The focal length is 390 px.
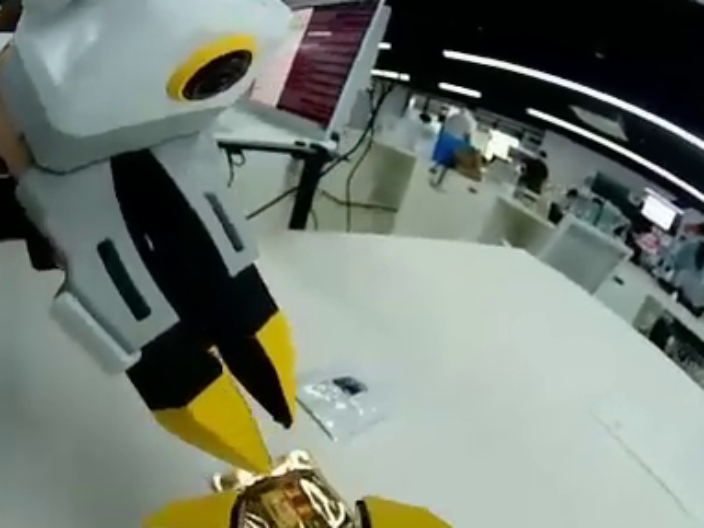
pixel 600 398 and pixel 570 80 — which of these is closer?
pixel 600 398

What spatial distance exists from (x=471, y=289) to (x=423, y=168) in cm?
248.8

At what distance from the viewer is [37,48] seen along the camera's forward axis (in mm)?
61

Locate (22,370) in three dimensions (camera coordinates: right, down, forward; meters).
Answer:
(-0.223, 0.065, 0.186)

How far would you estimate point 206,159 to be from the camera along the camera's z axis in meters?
0.143

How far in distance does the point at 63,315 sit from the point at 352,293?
1.187ft

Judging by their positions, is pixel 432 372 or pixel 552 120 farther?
pixel 552 120

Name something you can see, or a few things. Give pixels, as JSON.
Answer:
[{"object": "clear packet", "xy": [342, 398]}]

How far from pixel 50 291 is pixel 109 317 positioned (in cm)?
26.9

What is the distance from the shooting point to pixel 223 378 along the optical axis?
118mm

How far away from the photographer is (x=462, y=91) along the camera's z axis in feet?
16.688

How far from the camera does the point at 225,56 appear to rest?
8.4 cm

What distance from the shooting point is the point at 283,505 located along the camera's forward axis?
0.177 meters

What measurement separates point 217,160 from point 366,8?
0.488 m

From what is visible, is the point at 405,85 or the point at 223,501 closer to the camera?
the point at 223,501

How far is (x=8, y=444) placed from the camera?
136 mm

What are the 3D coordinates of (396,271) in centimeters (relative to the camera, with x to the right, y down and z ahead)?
(6.2, 1.0, 54.3)

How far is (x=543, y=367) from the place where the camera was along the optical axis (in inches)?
16.65
